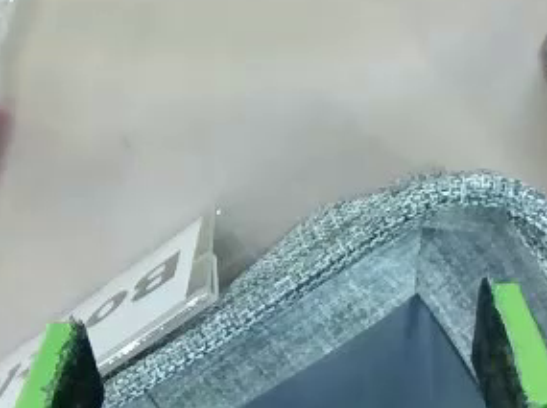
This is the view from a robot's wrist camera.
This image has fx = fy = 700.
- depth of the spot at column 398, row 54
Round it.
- Roughly 25cm from the viewpoint.
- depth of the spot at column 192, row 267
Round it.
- Roughly 20cm from the viewpoint.
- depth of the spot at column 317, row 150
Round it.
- Roughly 25cm from the viewpoint.
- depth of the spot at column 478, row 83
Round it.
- Roughly 24cm from the viewpoint.
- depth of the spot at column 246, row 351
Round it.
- Roughly 25cm from the viewpoint.
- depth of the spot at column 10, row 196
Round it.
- Roughly 27cm from the viewpoint.
